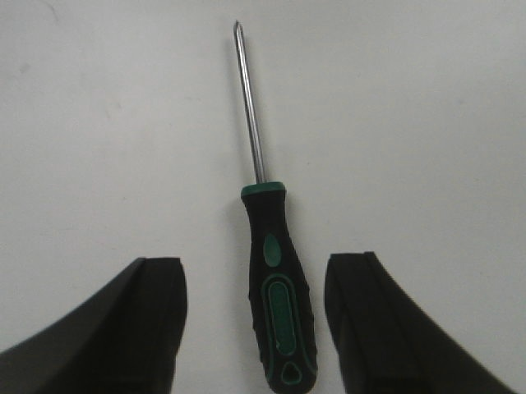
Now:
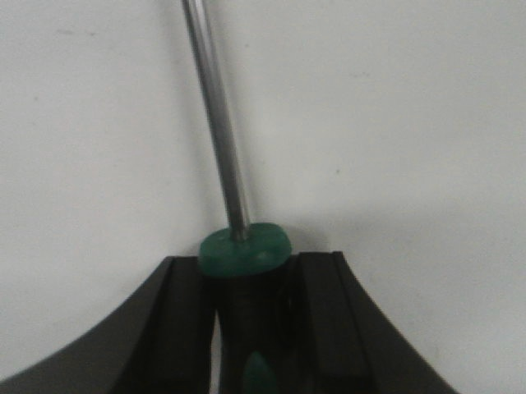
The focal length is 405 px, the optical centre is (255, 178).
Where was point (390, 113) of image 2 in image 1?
[344, 143]
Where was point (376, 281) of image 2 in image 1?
[341, 231]
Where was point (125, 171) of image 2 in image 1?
[215, 165]
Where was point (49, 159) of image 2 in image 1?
[181, 158]
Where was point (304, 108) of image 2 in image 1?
[302, 139]
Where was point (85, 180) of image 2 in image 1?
[196, 169]
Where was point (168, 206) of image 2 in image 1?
[234, 184]
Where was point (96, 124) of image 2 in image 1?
[205, 143]
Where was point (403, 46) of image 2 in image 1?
[348, 114]
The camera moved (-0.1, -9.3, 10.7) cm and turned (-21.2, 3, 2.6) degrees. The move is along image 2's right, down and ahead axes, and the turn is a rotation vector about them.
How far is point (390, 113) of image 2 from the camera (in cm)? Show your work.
In image 1: (344, 143)
Lens distortion: small
Without the rotation = (344, 143) rotated by (21.2, -3, -2.6) degrees = (325, -24)
Disparity in y = -24 - 113 = -137 px
Pixels from centre = -24 - 178 = -202 px
Depth = (focal length * move down - pixels from centre * move ahead) / disparity = (405 * (-9.3) - (-202) * 10.7) / (-137) = (-3766.5 - (-2161.4)) / (-137) = -1605.1 / (-137) = 11.7 cm
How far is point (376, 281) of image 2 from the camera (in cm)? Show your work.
In image 1: (341, 231)
Lens distortion: small
Without the rotation = (341, 231) rotated by (21.2, -3, -2.6) degrees = (319, 76)
Disparity in y = 76 - 281 = -205 px
Pixels from centre = 76 - 178 = -102 px
Depth = (focal length * move down - pixels from centre * move ahead) / disparity = (405 * (-9.3) - (-102) * 10.7) / (-205) = (-3766.5 - (-1091.4)) / (-205) = -2675.1 / (-205) = 13.0 cm
